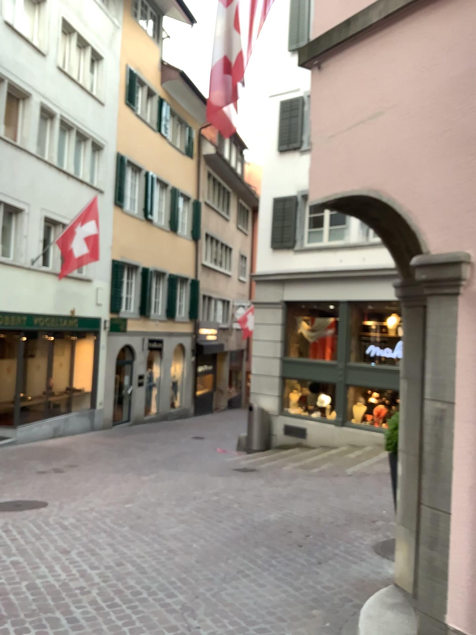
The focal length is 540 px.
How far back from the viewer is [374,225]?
3.52 m

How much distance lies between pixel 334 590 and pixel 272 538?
102 centimetres

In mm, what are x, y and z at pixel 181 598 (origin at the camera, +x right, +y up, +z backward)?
(-415, -2015, -3838)

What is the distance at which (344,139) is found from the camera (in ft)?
10.6

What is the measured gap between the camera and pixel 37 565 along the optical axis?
4312 mm

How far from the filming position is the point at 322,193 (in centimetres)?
331

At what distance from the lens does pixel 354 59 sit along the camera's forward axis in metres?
3.20

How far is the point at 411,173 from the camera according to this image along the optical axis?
111 inches

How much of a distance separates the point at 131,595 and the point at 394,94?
370 cm

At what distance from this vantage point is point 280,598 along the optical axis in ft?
12.8

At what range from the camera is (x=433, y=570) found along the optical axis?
2.56 metres

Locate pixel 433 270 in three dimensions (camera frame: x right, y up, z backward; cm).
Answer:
(96, 22, -264)

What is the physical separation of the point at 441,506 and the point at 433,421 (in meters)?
0.39

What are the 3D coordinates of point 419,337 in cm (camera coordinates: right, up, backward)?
(123, -15, -366)

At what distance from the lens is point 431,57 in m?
2.74
